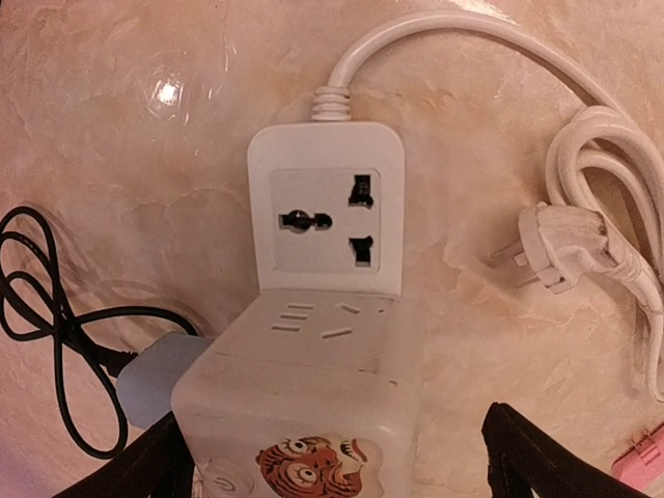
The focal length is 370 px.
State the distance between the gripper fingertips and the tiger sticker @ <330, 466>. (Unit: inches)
1.1 inches
